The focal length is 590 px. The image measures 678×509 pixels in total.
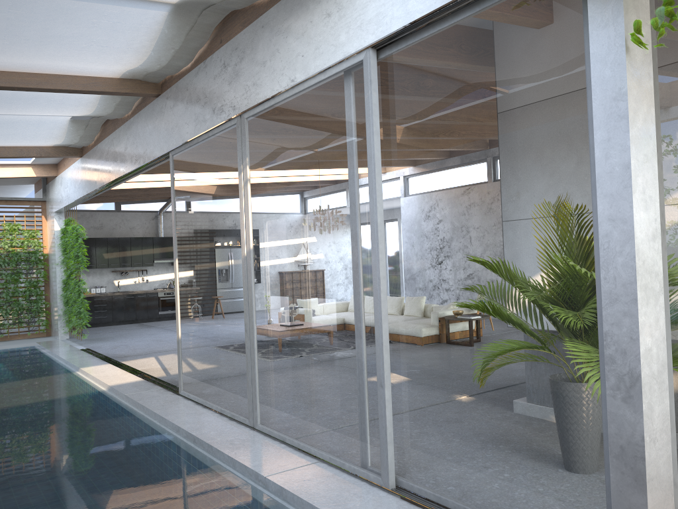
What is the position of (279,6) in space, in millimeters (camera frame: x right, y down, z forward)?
(-454, -1895, 4498)

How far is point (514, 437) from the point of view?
9.60ft

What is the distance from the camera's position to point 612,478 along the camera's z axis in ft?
7.90

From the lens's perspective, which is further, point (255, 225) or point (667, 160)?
point (255, 225)

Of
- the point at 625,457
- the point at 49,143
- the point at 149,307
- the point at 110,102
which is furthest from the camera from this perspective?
the point at 149,307

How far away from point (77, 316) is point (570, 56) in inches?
438

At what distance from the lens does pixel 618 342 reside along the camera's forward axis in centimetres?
237

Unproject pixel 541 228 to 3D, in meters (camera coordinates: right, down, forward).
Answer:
(0.95, -0.12, 2.76)

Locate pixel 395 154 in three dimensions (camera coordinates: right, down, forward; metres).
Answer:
(0.35, -0.61, 3.60)

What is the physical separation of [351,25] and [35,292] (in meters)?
11.7

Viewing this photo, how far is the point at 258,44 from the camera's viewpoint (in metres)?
4.80

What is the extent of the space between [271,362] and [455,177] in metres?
2.38

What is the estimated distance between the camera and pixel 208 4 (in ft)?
16.5

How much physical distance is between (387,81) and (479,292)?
1455 mm

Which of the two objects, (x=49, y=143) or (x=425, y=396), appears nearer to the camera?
(x=425, y=396)

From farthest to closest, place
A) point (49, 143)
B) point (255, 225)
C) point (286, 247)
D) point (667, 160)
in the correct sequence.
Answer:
point (49, 143), point (255, 225), point (286, 247), point (667, 160)

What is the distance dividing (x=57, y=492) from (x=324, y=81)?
3334 mm

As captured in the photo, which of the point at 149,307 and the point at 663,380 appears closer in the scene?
the point at 663,380

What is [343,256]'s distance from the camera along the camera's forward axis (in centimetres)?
394

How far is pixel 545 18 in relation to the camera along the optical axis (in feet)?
8.89

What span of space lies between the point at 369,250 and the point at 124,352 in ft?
25.6

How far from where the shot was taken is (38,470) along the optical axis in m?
4.43

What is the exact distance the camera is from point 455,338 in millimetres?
3231
